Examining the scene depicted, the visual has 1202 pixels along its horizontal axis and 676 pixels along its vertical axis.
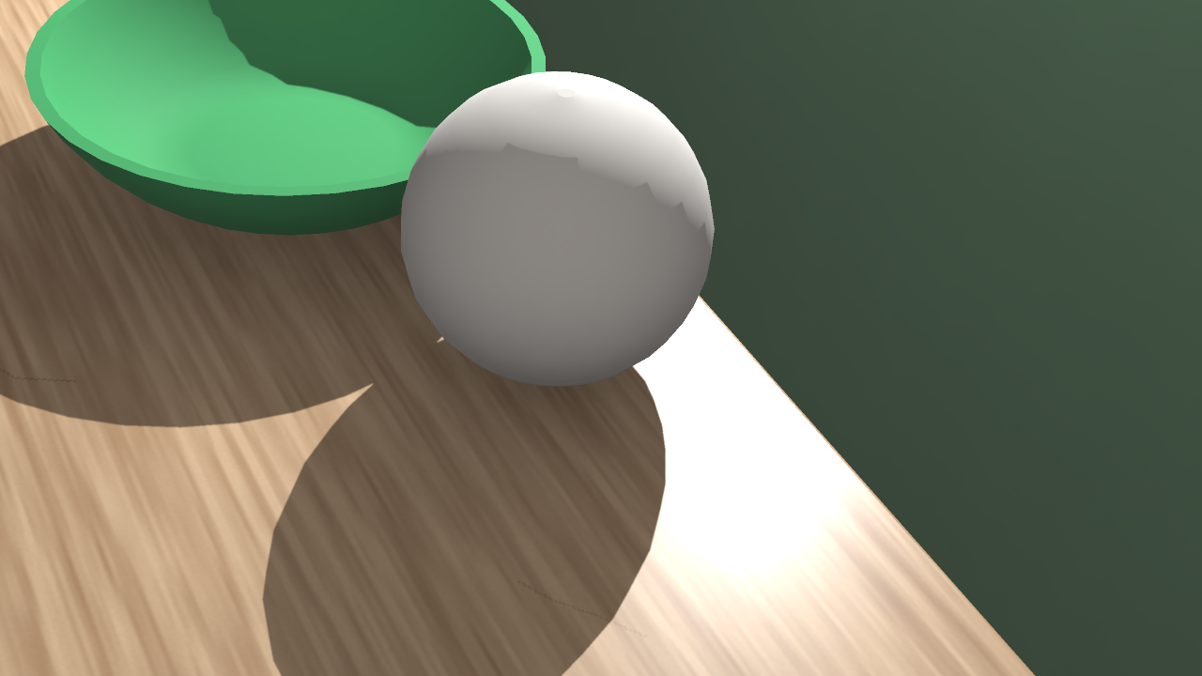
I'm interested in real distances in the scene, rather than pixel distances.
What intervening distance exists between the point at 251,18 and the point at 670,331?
0.490 ft

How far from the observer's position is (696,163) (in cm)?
30.9

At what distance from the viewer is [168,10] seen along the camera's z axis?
1.287 feet

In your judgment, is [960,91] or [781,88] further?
[781,88]

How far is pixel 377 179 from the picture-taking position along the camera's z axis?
329 mm

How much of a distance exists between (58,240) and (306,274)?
0.168 feet

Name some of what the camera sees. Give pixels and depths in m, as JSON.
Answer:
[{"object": "bowl", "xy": [269, 99], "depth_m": 0.393}]

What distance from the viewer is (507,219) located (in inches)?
11.40

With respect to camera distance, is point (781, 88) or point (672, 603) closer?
point (672, 603)

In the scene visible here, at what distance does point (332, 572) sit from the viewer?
0.934 feet

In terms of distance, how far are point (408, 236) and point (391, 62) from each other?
0.11 m

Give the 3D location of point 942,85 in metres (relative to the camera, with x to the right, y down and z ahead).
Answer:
(0.144, -0.107, 0.738)

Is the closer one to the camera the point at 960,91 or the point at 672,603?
the point at 672,603

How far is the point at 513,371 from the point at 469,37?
11.4 centimetres

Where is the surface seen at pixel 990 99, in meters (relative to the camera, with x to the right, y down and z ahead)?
(0.159, -0.097, 0.711)

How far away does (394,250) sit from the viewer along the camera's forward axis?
0.36 meters

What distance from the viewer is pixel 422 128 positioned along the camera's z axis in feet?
1.27

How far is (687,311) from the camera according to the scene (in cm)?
31.1
